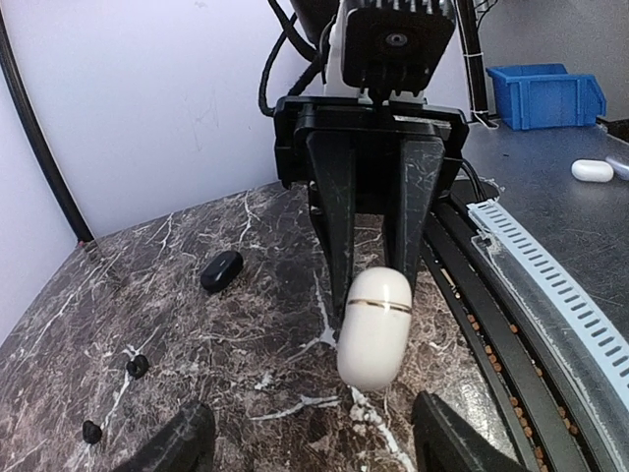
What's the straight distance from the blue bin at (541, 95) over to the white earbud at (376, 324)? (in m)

That's roughly 0.668 metres.

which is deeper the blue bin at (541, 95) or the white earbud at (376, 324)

The blue bin is further.

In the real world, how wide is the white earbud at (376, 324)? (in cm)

My estimate is 2.1 centimetres.

